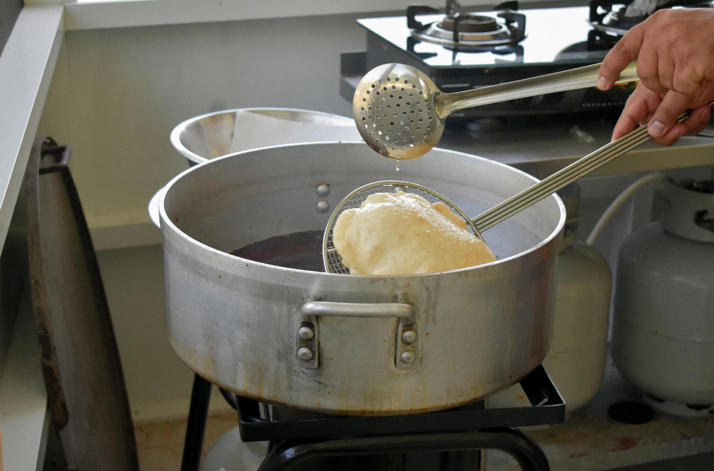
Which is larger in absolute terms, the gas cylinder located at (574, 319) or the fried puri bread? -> gas cylinder
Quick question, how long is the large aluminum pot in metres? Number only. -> 0.39
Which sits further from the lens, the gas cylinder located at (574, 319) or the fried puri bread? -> gas cylinder
